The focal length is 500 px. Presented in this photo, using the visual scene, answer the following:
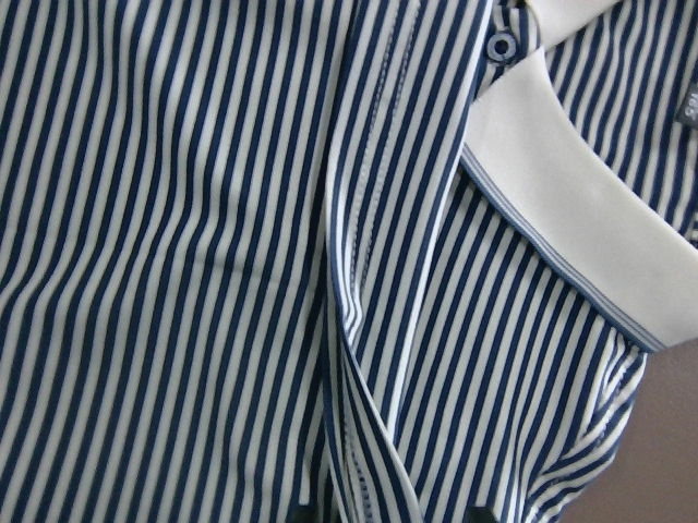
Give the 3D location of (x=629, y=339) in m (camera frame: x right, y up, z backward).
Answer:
(0.104, -0.029, -0.187)

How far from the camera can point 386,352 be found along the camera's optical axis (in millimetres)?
174

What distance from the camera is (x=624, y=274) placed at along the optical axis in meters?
0.184

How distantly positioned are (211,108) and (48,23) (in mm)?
59

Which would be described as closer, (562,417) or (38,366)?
(38,366)

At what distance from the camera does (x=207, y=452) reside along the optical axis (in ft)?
0.558

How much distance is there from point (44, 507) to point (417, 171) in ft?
0.540

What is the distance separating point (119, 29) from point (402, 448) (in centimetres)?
17.1

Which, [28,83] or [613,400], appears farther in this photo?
[613,400]

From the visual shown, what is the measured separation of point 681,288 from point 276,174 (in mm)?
152

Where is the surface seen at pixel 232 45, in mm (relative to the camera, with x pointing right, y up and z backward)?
(-40, 73, -172)

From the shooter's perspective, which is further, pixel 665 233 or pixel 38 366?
pixel 665 233

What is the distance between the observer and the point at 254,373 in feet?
0.562

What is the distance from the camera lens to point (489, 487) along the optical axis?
0.588 feet

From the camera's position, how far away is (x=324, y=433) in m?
0.174

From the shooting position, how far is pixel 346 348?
0.539ft

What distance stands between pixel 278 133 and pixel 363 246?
0.049 metres

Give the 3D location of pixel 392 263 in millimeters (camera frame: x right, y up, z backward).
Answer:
(15, -1, -176)

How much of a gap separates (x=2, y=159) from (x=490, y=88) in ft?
0.550

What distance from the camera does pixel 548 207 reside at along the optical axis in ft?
0.606

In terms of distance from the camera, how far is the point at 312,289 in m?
0.174
